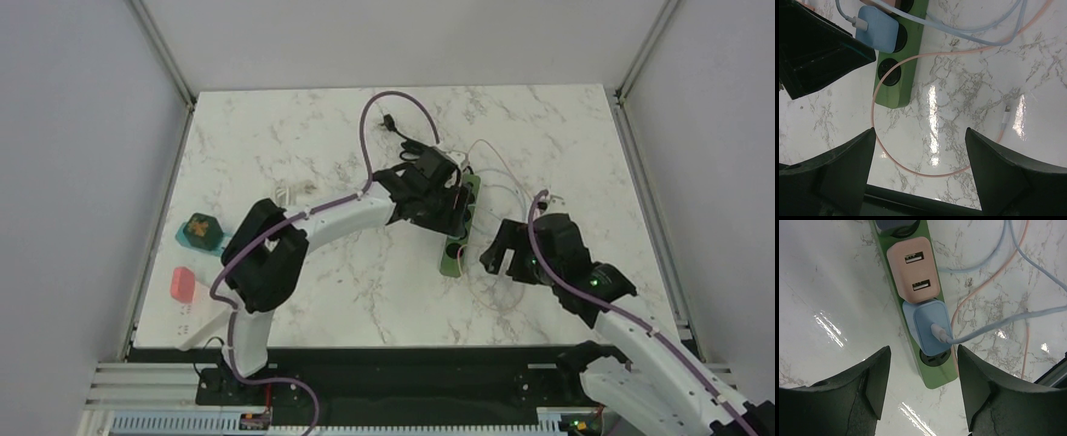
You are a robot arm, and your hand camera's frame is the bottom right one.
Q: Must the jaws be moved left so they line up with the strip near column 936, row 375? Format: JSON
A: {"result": false}
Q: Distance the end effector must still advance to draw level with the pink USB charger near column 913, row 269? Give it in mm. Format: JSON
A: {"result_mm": 21}
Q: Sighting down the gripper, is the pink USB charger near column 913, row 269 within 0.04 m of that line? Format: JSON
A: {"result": false}
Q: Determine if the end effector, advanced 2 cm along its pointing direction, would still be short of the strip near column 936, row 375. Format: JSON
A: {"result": false}
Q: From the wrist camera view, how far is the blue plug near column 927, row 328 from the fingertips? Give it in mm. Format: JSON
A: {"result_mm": 26}
